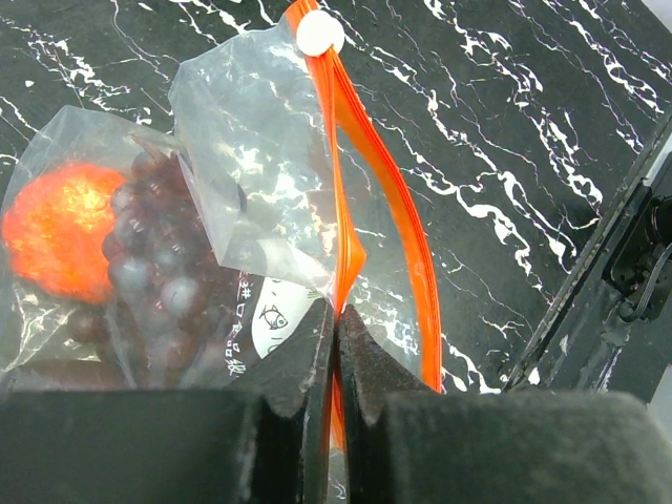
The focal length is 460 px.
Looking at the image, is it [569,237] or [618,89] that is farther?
[618,89]

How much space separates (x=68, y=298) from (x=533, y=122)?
1.392 feet

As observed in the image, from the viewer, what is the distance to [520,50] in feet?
1.498

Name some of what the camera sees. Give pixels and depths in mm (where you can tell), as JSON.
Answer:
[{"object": "white slider", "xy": [319, 33], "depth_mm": 159}, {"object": "zipper", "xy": [402, 197]}, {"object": "grapes", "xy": [152, 261]}]

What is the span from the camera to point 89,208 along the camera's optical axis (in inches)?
10.80

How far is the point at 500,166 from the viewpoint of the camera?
1.371 feet

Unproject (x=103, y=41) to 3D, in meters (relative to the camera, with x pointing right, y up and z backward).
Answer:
(-0.168, 0.152, -0.329)

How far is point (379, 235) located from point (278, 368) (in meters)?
0.281

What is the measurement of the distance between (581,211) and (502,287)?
0.126 metres

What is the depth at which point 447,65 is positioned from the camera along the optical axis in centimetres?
42.3

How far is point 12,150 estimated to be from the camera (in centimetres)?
29.6

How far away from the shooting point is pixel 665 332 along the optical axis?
43.8 centimetres

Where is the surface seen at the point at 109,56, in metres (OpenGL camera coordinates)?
(-0.163, 0.142, -0.328)

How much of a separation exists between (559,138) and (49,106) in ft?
1.442

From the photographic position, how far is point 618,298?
0.430 meters

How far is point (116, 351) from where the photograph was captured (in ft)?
0.925

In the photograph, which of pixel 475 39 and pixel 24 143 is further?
pixel 475 39

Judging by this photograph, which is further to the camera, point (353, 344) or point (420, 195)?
point (420, 195)
